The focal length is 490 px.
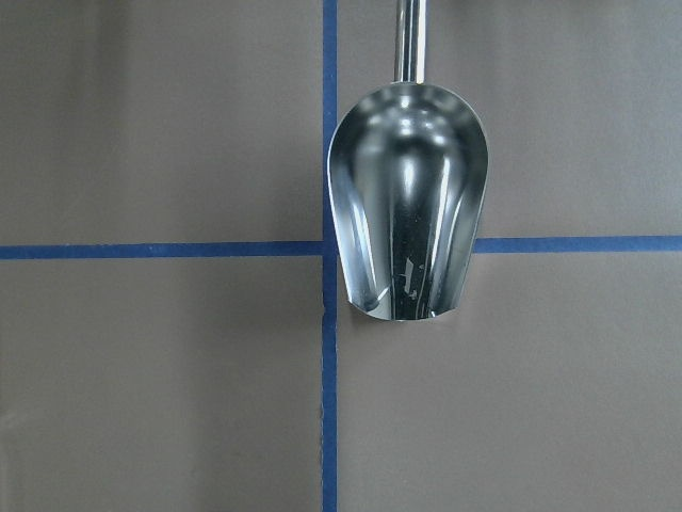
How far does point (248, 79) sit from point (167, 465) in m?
0.274

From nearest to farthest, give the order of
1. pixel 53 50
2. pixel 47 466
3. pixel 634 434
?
pixel 634 434, pixel 47 466, pixel 53 50

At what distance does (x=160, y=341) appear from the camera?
343 millimetres

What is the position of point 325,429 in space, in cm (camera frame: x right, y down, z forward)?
(-1.1, 11.7, 32.9)

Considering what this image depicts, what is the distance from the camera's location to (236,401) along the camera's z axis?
335mm

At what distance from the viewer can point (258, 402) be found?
0.334 meters

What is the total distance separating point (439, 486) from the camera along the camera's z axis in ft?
1.052

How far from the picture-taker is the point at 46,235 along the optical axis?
0.355 meters

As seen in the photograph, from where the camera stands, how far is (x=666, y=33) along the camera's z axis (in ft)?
1.085

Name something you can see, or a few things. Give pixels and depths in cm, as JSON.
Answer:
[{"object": "metal scoop", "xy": [408, 203], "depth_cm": 30.7}]

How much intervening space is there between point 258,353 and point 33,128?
0.235m

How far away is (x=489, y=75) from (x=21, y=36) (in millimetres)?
346

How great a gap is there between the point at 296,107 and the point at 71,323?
0.724 ft

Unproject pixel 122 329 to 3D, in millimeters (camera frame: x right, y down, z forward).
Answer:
(-154, 52, 345)

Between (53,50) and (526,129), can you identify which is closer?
(526,129)

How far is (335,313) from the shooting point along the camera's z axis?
0.335 m

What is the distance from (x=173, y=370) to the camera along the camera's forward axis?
34.0 cm

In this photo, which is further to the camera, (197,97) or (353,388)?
(197,97)
